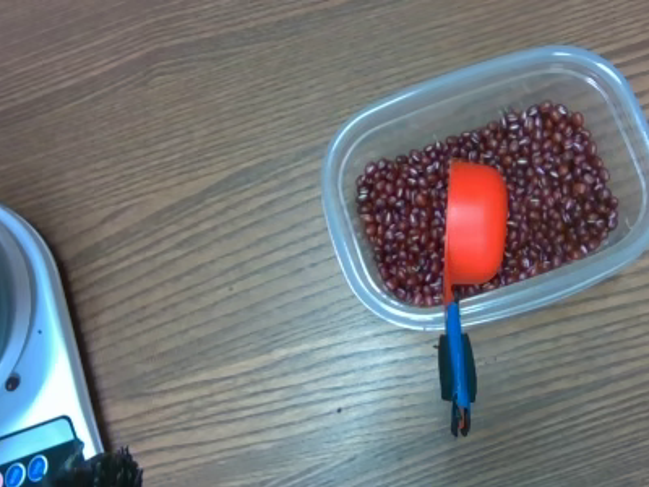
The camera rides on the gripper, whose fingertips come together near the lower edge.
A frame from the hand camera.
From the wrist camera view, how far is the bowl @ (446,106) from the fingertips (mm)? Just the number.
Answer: 219
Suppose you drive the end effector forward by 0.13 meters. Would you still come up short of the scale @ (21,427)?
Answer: yes
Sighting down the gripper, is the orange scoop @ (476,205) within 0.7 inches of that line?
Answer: no
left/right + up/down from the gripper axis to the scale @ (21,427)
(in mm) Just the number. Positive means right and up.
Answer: -223, -129
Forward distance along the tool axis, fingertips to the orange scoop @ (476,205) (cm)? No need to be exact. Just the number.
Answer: 17
